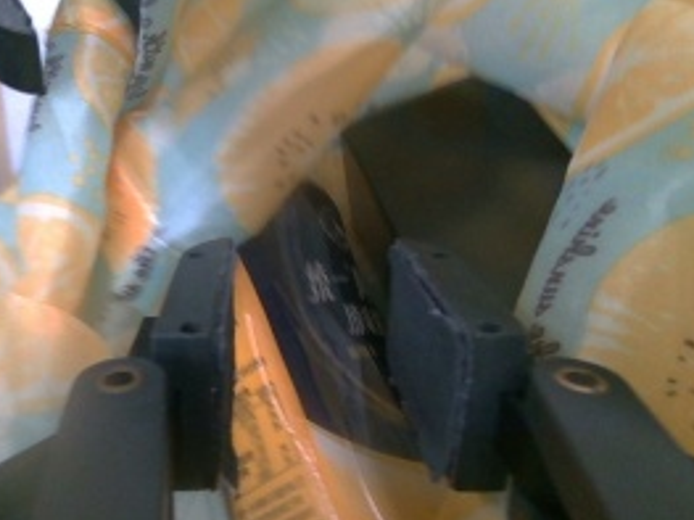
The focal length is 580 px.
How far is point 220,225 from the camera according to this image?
13.2 cm

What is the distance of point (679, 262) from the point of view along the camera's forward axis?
0.346ft

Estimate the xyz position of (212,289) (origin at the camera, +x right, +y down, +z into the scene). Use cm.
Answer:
(-2.0, 0.4, 8.3)

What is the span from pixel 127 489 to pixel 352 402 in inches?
3.12

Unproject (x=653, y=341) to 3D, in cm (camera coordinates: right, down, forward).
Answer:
(5.0, 1.4, 10.4)

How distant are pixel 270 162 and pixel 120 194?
3.6 centimetres

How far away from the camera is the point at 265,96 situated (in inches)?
5.24

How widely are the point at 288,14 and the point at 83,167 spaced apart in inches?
2.35

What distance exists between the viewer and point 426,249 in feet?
0.33

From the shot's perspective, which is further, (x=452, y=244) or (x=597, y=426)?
(x=452, y=244)

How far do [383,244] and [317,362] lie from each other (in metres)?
0.04

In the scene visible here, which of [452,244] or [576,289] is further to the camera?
[452,244]

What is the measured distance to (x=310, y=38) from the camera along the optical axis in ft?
0.44

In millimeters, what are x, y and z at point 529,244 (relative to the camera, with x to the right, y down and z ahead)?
(41, -4, 138)

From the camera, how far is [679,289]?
0.10m

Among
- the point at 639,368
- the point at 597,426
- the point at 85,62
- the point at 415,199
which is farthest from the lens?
the point at 415,199

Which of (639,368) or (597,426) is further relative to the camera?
(639,368)

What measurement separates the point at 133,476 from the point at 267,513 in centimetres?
7.1

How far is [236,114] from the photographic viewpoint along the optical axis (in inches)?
5.19

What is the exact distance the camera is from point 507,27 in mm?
153

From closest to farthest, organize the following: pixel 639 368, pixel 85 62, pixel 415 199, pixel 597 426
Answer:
pixel 597 426 < pixel 639 368 < pixel 85 62 < pixel 415 199

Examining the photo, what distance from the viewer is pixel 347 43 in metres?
0.14

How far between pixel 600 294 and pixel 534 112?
0.07 metres
